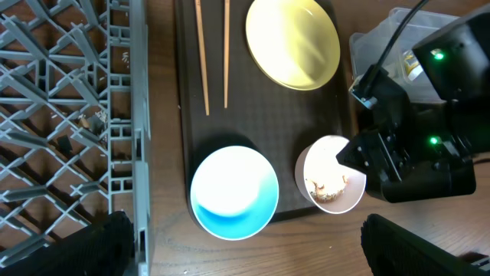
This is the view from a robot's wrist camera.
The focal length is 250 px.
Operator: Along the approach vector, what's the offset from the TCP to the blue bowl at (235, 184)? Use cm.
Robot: 22.9 cm.
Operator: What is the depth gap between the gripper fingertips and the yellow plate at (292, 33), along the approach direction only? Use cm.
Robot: 40.9 cm.
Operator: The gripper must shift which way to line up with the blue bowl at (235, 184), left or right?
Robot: Left.
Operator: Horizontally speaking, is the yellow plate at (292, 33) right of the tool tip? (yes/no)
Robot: Yes.
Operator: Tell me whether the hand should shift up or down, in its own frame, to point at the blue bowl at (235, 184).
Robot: Down.
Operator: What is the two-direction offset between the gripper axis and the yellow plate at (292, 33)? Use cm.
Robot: Right: 8.0 cm, then up: 4.5 cm.
